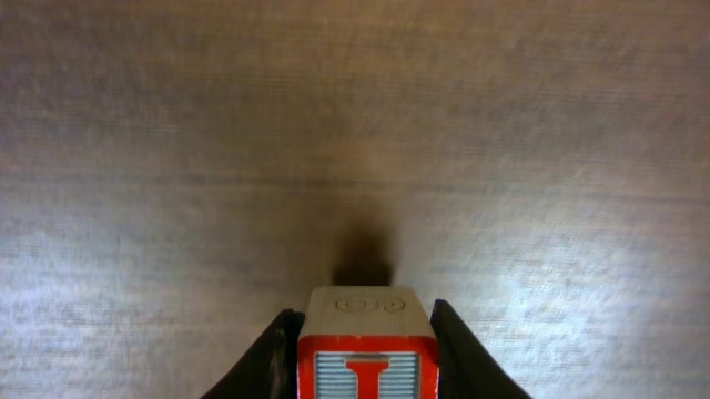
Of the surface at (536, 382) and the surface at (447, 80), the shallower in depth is the surface at (447, 80).
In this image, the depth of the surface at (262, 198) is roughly 10.4 cm.
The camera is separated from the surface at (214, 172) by 10.1 cm.
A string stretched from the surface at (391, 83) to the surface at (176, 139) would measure 6.0 cm.
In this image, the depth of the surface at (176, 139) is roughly 9.8 cm.
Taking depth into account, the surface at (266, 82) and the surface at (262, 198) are 3.2 cm apart.
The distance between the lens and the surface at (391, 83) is 9.7 cm.
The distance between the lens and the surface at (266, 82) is 9.5 cm.
